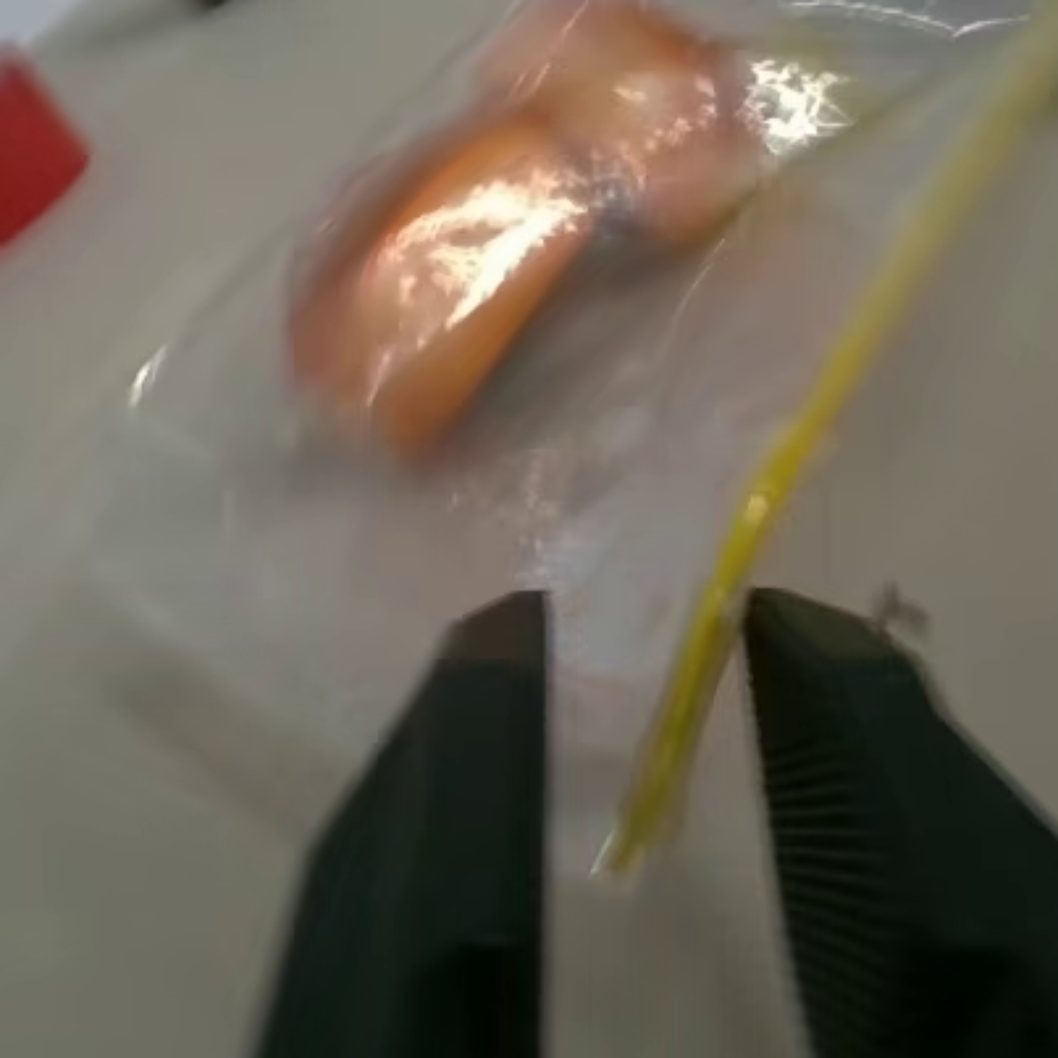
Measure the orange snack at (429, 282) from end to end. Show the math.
Real size: about 7.0 cm
Opposite edges: (334, 411), (542, 130)
Size in the image = sqrt((542 - 334)^2 + (411 - 130)^2) = 350 px
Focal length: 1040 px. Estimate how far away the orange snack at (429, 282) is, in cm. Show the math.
Depth = focal length * real size / size in the image = 1040 * 7.0 / 350 = 20.8 cm
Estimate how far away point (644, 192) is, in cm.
20.0
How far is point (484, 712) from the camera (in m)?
0.075
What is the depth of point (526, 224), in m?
0.198
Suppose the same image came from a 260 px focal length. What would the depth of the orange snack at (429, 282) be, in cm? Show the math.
Depth = focal length * real size / size in the image = 260 * 7.0 / 350 = 5.2 cm
